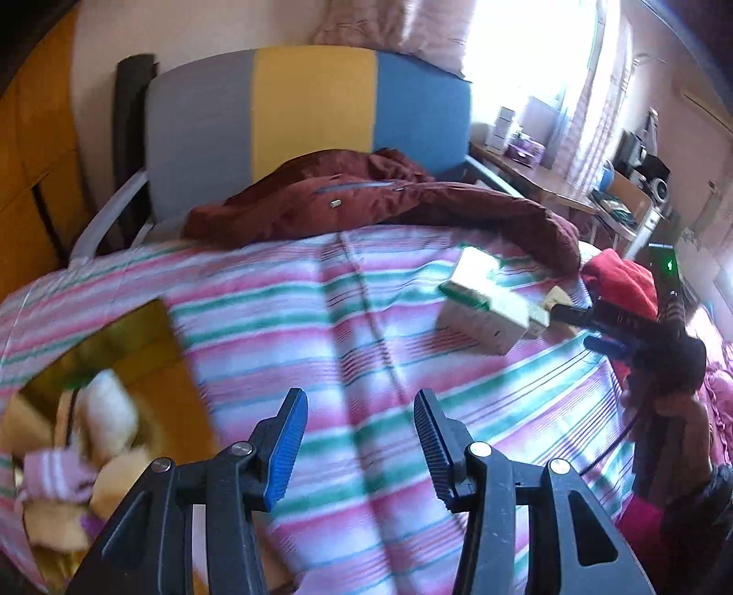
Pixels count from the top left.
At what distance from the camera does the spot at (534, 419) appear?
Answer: 24.8 centimetres.
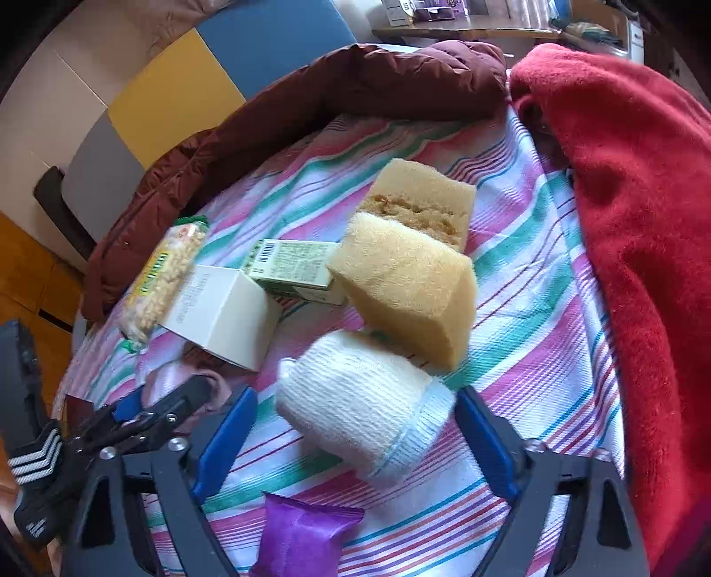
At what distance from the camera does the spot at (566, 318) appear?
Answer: 11.3 centimetres.
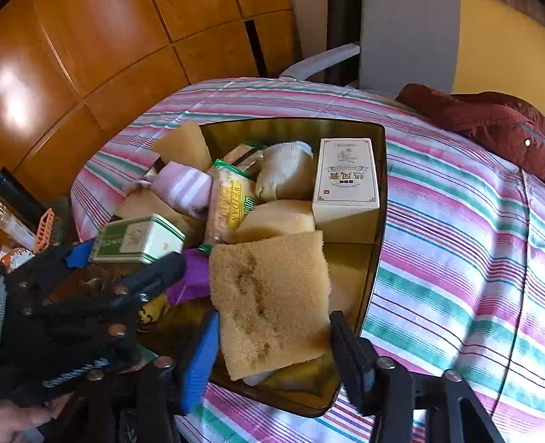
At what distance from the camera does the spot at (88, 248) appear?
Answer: 14.8 centimetres.
